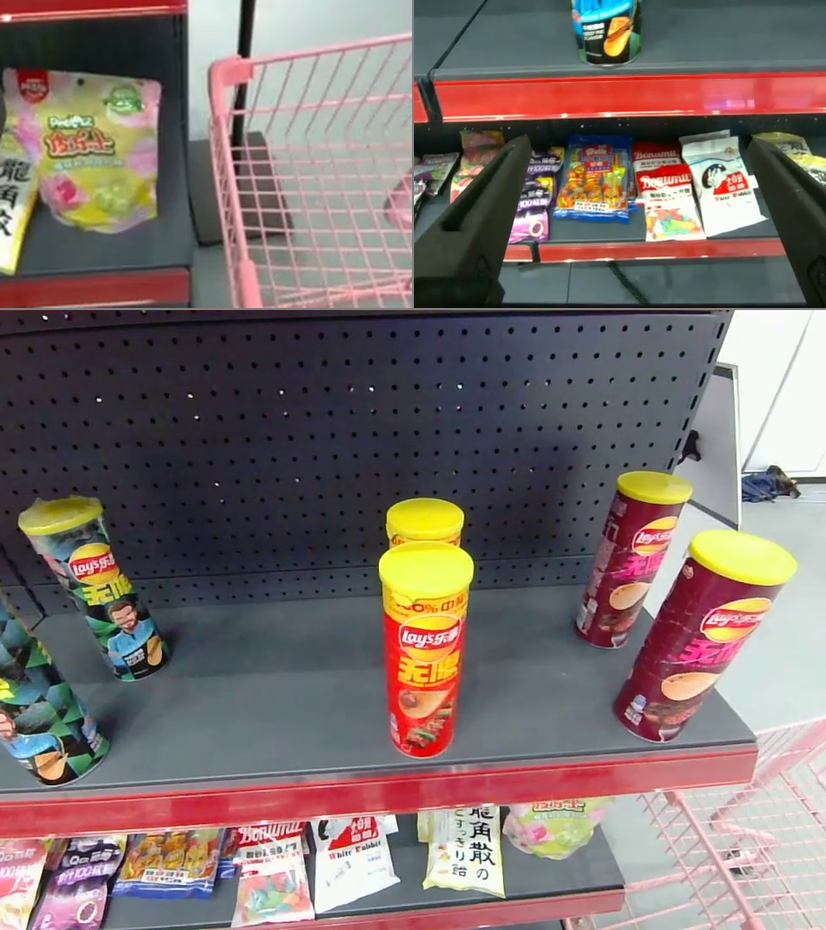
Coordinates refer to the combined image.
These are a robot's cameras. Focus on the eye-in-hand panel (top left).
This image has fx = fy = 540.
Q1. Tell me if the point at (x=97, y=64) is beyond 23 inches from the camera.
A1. yes

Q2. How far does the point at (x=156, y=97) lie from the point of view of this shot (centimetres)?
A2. about 54.9 centimetres

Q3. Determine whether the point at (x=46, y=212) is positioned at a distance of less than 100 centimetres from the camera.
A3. yes

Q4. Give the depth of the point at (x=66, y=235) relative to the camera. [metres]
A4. about 0.655 metres

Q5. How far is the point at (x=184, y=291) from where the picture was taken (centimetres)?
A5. about 65.8 centimetres

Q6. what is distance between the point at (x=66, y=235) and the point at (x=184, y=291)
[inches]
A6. about 6.2 inches

